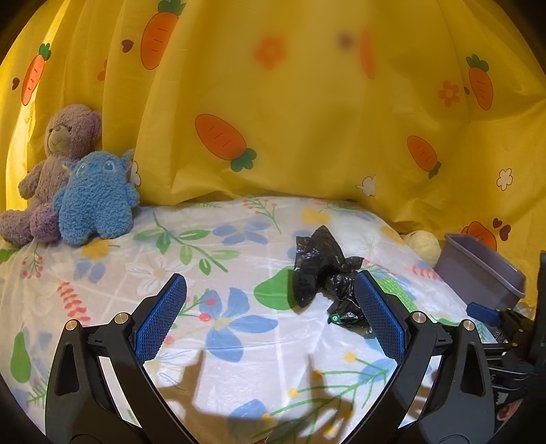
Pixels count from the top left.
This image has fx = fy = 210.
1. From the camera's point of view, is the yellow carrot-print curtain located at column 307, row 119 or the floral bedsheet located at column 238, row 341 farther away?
yellow carrot-print curtain
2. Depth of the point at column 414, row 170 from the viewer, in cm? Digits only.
49.7
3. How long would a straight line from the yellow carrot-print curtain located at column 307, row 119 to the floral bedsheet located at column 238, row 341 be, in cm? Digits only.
38.9
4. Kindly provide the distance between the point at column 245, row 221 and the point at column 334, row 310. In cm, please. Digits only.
25.0
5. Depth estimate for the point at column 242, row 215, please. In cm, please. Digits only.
42.6
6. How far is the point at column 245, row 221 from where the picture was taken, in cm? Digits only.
41.1
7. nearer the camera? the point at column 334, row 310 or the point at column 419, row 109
point at column 334, row 310
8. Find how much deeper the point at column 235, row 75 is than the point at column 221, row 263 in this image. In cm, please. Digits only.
6.7
